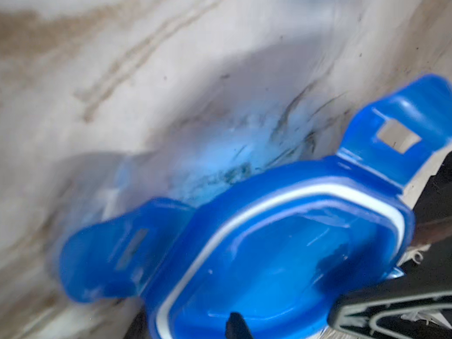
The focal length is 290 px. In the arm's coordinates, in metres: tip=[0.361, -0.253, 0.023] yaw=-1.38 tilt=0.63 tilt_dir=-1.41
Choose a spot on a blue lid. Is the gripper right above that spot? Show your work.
Blue lid: pixel (304, 234)
Spot straight below the gripper: (191, 327)
Offset right in the image: about 0.034 m
Offset up in the image: about 0.028 m
Image right, in the arm's axes = (cos(yaw), sin(yaw)) = (cos(-1.38), sin(-1.38)) = (0.190, -0.982)
Image up, in the arm's axes = (-sin(yaw), cos(yaw)) = (0.982, 0.190)
Move = offset right * image right + offset up * image up = 0.034 * (0.190, -0.982) + 0.028 * (0.982, 0.190) = (0.034, -0.028) m
Goal = tip + move = (0.361, -0.253) + (0.034, -0.028) = (0.395, -0.281) m
Length of the move = sqrt(0.034^2 + (-0.028)^2) = 0.044 m
Lined up (within 0.02 m)? 0.044 >= 0.02, so no
